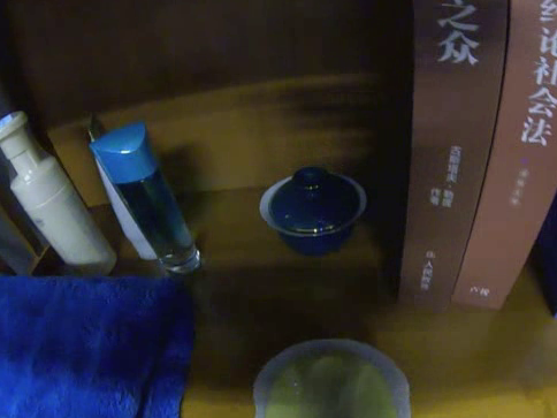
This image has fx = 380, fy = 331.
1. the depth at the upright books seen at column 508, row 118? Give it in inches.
Estimated at 5.3 in.
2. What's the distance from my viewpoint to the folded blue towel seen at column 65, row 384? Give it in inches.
Close to 6.1 in.
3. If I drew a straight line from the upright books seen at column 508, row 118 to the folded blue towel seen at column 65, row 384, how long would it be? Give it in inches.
Just about 10.0 in.
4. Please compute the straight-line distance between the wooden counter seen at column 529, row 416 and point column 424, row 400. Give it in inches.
roughly 2.7 in
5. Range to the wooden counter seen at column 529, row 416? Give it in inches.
Depth: 5.8 in.
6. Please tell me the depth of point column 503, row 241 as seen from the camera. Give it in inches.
It's 7.0 in away.
